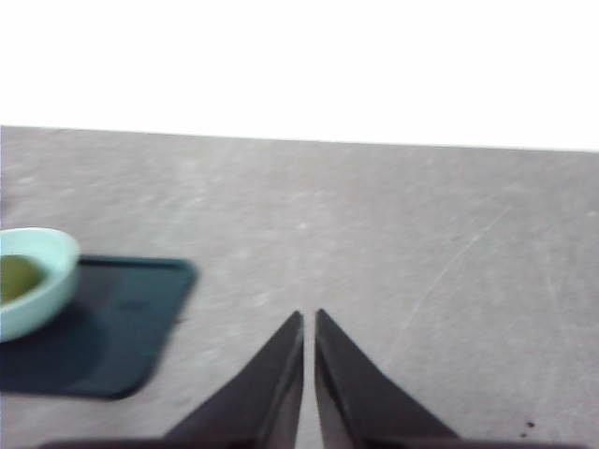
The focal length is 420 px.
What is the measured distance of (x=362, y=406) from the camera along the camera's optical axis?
0.074 m

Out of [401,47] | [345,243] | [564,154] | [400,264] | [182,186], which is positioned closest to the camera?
[400,264]

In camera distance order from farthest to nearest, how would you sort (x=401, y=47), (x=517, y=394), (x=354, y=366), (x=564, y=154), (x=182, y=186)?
(x=564, y=154) → (x=401, y=47) → (x=182, y=186) → (x=517, y=394) → (x=354, y=366)

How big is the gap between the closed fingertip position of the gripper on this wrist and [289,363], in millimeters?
33

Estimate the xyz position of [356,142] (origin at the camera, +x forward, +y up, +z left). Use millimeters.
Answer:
(771, 147, -90)

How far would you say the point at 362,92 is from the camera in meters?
0.724

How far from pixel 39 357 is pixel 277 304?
20.6 centimetres

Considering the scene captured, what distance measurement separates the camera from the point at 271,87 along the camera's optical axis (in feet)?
2.403

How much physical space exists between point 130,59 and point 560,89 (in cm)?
72.1

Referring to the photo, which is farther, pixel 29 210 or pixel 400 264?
pixel 29 210

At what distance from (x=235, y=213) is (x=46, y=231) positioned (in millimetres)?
218

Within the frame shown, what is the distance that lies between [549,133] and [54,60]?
87.1cm

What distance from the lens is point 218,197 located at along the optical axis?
59.2 cm

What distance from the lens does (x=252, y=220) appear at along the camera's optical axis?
0.545m

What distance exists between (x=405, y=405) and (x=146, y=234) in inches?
19.14

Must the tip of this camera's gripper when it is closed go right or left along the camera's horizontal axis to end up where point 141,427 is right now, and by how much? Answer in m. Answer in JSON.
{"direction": "left", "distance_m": 0.120}

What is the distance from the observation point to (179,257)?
476mm

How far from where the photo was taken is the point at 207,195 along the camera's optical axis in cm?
59.4

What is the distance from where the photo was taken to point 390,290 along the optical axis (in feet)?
1.442

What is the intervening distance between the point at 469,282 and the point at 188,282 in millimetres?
296

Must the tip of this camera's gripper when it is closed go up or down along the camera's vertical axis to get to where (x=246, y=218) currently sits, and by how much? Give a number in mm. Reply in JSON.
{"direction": "up", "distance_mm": 36}

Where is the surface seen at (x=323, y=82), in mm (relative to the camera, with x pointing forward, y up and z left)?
(721, 240, -28)

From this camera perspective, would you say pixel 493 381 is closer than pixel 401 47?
Yes

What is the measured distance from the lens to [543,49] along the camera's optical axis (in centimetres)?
66.4

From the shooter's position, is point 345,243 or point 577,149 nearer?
point 345,243

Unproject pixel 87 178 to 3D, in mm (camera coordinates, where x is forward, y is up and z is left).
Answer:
(631, 67, 327)

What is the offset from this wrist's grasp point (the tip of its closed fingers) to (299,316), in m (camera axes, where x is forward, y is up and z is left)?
(0.000, 0.002, 0.003)
